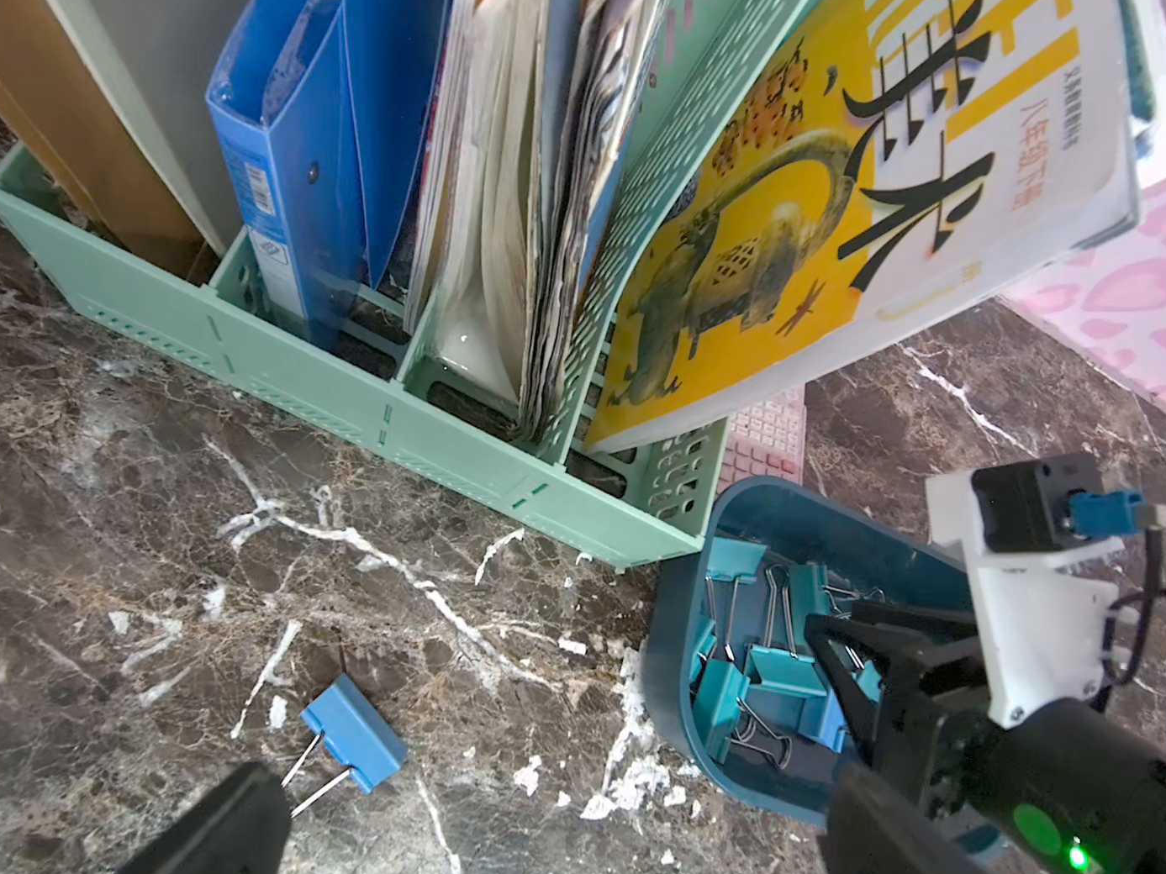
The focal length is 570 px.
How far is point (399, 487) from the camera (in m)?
0.32
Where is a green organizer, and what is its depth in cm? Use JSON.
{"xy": [622, 507], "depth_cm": 27.0}
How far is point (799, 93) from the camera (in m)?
0.27
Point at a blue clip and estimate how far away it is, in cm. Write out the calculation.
Location: (364, 745)
Endpoints: (321, 694), (390, 775)
Apparent size = √((390 − 321)² + (775 − 694)²) = 106 px
Real size ≈ 5.0 cm
Distance from the camera = focal length × real size ÷ apparent size = 570 × 5.0 ÷ 106 = 26.9 cm
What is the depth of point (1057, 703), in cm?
21.9
